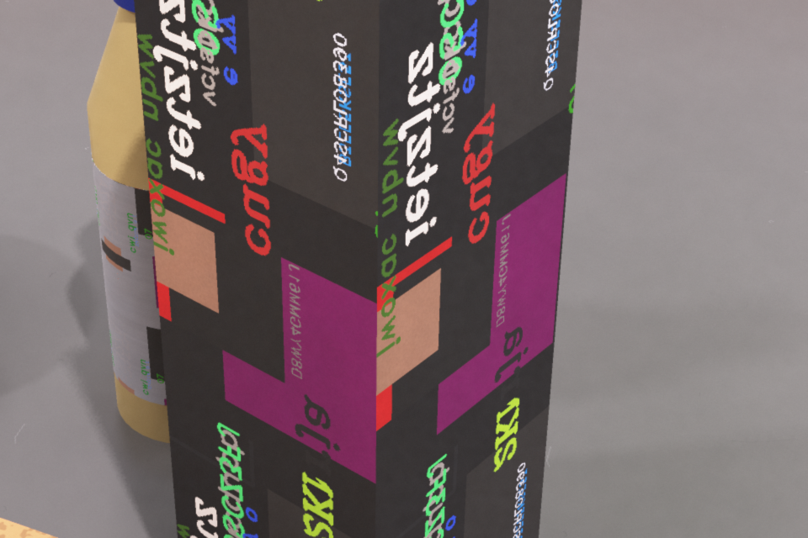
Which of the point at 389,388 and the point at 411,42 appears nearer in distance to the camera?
the point at 411,42

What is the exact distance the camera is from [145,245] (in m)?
0.486

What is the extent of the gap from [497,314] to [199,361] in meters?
0.072

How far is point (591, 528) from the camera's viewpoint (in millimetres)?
498

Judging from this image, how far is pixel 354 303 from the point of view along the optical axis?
36.1cm

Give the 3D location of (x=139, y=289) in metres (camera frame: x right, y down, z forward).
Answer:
(-0.077, 0.006, 0.496)

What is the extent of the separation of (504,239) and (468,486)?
0.069 meters

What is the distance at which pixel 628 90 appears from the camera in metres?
0.722

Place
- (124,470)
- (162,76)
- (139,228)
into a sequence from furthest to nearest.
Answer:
(124,470) > (139,228) > (162,76)

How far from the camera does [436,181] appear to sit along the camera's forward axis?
0.356 meters

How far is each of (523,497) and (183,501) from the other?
9.0cm

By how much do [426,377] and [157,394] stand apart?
15.5 cm

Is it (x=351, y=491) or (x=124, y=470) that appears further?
(x=124, y=470)

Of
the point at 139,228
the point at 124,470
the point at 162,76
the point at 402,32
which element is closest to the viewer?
the point at 402,32

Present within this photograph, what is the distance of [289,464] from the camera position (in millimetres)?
403

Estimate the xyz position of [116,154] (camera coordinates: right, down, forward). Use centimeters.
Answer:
(-8.0, -3.2, 47.2)

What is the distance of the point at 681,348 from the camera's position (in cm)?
57.1

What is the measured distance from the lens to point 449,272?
1.231 ft

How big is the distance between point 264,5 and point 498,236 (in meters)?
0.083

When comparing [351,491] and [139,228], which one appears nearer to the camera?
[351,491]

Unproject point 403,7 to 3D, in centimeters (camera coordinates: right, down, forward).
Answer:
(0.0, -5.0, 32.4)

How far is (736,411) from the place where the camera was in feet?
1.783

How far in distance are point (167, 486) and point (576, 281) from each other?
0.173 metres
